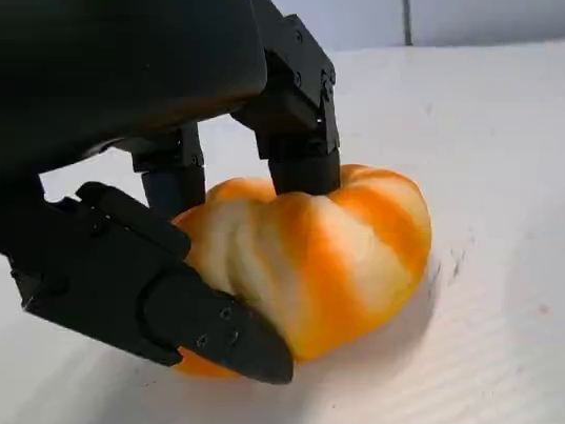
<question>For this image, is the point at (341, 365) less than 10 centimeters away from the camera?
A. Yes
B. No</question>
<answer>B</answer>
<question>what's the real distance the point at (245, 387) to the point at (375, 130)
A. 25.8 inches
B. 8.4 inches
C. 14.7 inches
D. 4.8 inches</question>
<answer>B</answer>
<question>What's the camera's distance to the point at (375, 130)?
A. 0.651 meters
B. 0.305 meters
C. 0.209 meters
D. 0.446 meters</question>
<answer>B</answer>
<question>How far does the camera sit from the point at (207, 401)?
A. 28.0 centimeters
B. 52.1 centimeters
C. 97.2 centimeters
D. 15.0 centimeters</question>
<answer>D</answer>
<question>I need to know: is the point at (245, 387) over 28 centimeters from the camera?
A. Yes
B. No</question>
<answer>B</answer>
